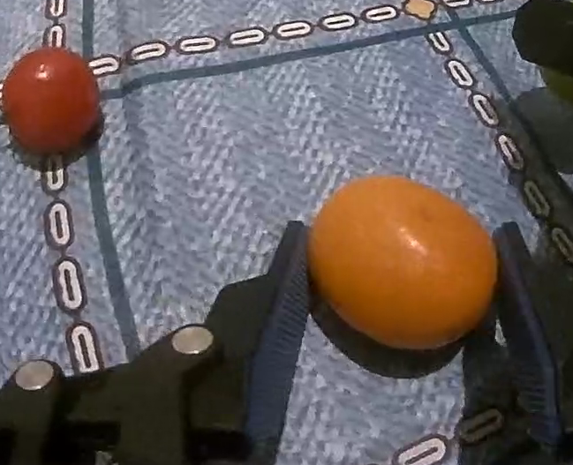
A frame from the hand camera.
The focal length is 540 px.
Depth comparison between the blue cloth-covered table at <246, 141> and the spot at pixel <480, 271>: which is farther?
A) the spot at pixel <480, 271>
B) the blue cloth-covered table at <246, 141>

B

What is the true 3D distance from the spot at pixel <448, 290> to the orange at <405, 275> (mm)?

9 mm

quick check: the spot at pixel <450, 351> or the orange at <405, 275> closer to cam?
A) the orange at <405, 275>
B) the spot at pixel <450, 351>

A

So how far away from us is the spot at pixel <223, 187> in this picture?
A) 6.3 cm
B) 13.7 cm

B

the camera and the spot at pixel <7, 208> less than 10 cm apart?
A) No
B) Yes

A

